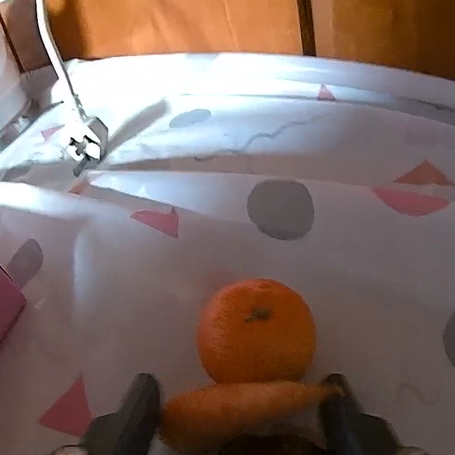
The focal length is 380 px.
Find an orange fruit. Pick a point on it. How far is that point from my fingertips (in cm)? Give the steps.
Where the fingertips would meet: pixel (241, 384), depth ~ 12.9 cm
Orange fruit: pixel (255, 333), depth ~ 11.0 cm
Forward = object depth - fingertip depth = 11.0 - 12.9 = -1.9 cm
Right of the fingertips ~ 0.4 cm
Down from the fingertips ~ -2.1 cm
Straight-line distance = sqrt(forward**2 + right**2 + down**2) = sqrt((-1.9)**2 + 0.4**2 + (-2.1)**2) = 2.9 cm
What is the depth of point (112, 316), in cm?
15.1
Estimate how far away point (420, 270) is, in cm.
13.8
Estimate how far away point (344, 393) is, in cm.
10.3
